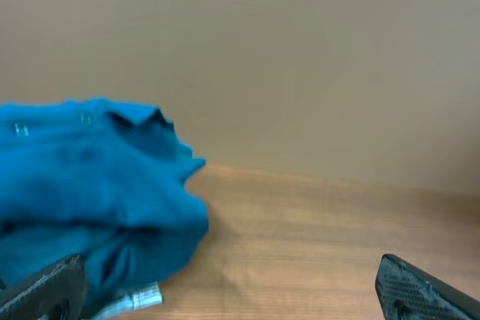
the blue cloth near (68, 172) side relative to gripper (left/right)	Left.
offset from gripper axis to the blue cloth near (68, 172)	Left: 162 millimeters, down: 64 millimeters.
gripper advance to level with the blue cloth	187 millimeters.
